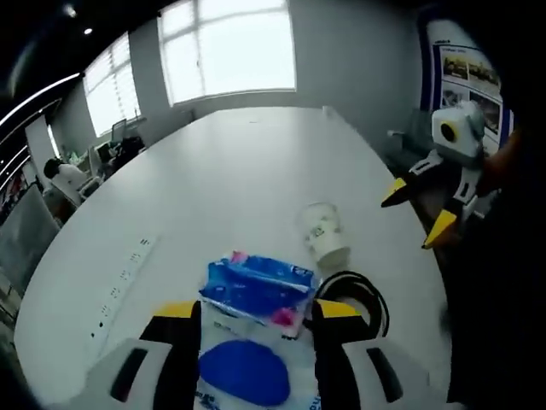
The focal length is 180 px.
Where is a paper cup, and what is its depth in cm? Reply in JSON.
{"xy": [319, 218], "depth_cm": 26.0}
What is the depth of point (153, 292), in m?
0.250
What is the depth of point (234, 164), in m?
0.536
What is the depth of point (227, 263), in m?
0.235
